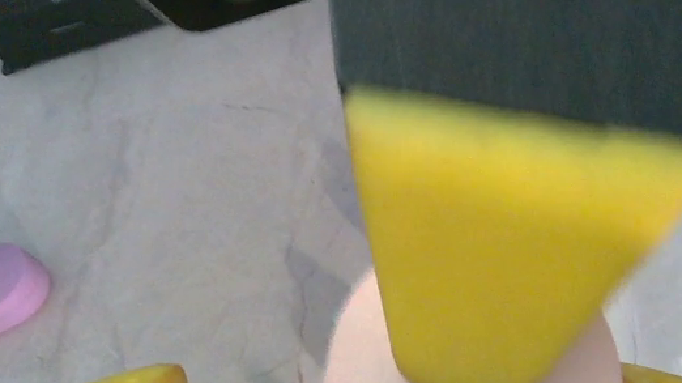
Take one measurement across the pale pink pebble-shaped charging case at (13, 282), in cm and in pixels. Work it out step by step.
Real size ≈ 4.0 cm
Endpoints: (13, 245), (13, 326)
Apparent size = 326 - 245 = 81 px
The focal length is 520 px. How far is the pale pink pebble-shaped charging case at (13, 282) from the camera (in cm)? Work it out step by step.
Depth = focal length * real size / apparent size = 520 * 4.0 / 81 = 25.7 cm
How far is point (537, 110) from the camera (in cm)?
4.2
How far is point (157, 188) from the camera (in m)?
0.294
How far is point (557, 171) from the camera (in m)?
0.043
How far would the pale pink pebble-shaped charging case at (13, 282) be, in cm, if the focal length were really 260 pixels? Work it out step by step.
Depth = focal length * real size / apparent size = 260 * 4.0 / 81 = 12.8 cm
